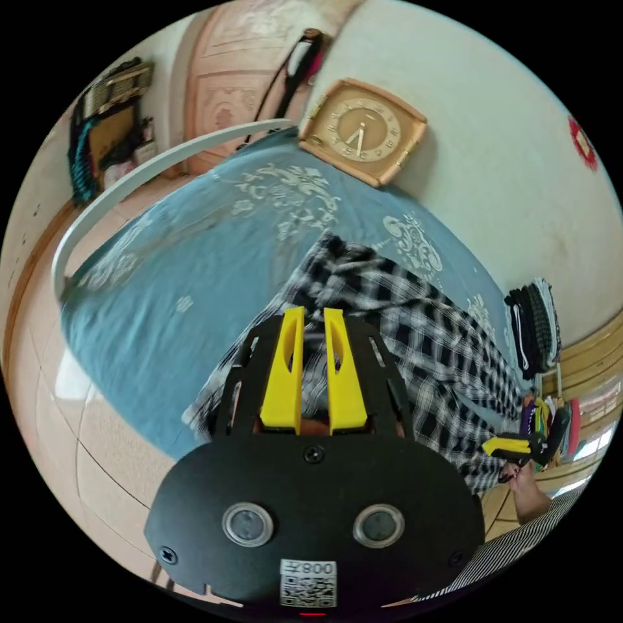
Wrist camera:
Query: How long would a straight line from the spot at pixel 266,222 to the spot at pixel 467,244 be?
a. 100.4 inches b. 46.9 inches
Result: b. 46.9 inches
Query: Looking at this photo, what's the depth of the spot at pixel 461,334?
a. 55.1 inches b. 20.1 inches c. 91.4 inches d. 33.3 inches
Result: b. 20.1 inches
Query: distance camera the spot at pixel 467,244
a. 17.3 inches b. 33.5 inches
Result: b. 33.5 inches
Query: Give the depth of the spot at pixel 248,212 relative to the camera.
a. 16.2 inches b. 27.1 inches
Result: a. 16.2 inches
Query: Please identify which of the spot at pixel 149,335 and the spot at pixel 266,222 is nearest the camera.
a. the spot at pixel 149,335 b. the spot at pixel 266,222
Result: a. the spot at pixel 149,335
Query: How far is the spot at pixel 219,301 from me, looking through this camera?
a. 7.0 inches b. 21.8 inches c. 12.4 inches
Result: c. 12.4 inches
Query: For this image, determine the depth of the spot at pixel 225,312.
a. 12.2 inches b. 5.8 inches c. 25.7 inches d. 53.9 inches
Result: a. 12.2 inches
